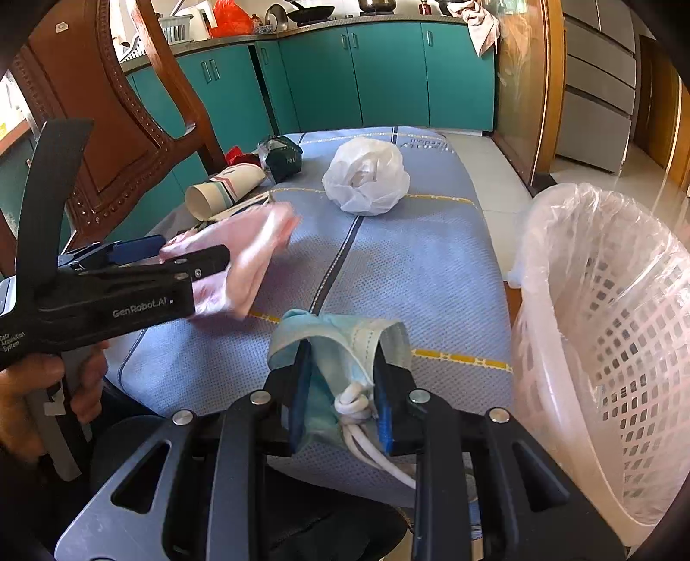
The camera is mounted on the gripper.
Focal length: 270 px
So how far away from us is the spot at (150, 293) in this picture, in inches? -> Approximately 3.9in.
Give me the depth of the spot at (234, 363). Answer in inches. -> Around 6.3in.
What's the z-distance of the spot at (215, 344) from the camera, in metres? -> The camera is 0.174m from the spot at (215, 344).
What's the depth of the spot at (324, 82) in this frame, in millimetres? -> The camera is 1273mm from the spot at (324, 82).
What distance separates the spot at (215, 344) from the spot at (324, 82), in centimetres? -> The distance is about 165.4cm.
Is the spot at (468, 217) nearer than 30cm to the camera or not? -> yes
